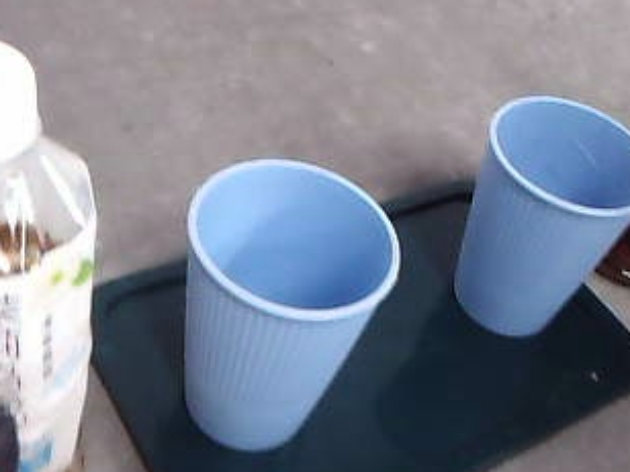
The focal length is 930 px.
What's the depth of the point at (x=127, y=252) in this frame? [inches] 19.3 inches.
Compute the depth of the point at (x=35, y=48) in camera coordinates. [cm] 59.0 centimeters.
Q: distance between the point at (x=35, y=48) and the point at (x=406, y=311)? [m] 0.290 meters.
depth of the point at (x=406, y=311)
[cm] 49.6 centimeters.
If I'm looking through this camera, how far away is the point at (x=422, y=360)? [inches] 18.7 inches.
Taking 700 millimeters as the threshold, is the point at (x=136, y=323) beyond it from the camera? Nope.
